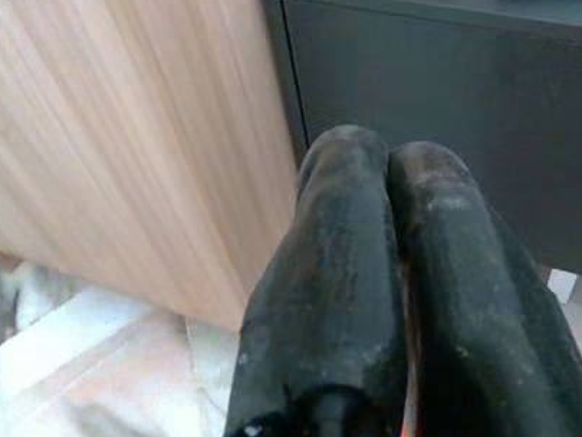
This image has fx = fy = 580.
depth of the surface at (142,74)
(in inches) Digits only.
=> 18.7
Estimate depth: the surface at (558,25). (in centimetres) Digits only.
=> 45.1
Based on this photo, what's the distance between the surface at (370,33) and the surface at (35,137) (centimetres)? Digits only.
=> 37.7
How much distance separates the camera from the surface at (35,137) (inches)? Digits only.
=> 25.6
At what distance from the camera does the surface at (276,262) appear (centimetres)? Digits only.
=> 6.8
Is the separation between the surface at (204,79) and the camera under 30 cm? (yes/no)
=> No
